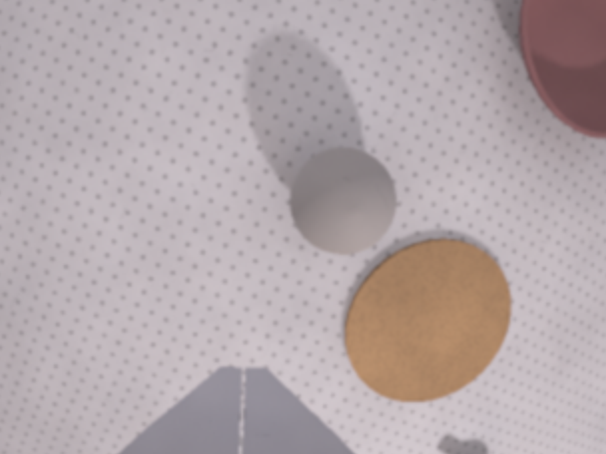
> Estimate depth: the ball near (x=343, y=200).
0.209 m.
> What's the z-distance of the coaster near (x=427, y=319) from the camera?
0.275 m.
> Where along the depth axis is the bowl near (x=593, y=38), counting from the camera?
0.251 m.
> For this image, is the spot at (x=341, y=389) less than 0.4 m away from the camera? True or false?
True.
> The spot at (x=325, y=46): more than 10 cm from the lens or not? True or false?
True.
